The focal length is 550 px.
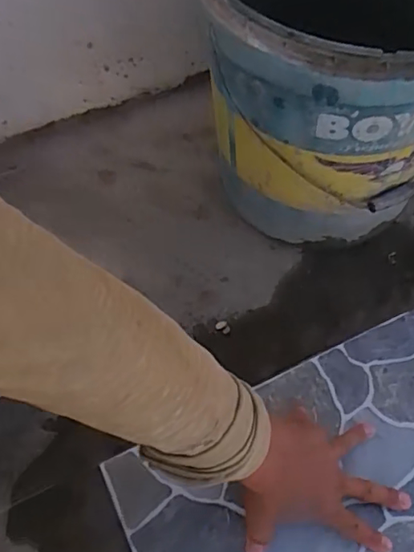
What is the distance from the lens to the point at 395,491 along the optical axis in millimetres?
529

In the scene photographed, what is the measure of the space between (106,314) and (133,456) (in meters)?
0.351

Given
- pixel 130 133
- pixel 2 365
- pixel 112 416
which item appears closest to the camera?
pixel 2 365

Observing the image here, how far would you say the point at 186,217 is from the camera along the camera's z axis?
76.4cm

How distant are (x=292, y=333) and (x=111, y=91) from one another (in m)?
0.462

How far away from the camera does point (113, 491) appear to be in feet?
1.837

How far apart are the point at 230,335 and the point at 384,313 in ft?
0.621

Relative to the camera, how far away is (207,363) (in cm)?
35.3

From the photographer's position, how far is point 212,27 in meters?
0.501

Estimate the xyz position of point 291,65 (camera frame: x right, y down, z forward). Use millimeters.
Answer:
(71, -174, 454)

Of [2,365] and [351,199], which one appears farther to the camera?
[351,199]

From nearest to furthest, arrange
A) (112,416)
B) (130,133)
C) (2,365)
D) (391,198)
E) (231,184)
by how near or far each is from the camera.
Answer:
(2,365) → (112,416) → (391,198) → (231,184) → (130,133)

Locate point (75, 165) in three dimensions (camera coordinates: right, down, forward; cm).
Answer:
(-18.3, -15.6, 80.9)

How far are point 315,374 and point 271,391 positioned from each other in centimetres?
5.4

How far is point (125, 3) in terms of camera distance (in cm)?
74.0

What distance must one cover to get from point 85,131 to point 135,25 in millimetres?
171

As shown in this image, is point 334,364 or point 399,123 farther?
point 334,364

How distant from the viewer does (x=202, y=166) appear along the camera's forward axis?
82.3cm

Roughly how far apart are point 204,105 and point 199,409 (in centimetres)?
64.8

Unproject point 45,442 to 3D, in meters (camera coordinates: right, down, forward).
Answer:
(-0.173, 0.181, 0.607)

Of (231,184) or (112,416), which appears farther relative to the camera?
(231,184)

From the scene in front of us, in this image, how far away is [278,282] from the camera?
0.702 meters

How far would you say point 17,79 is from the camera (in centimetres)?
78.8
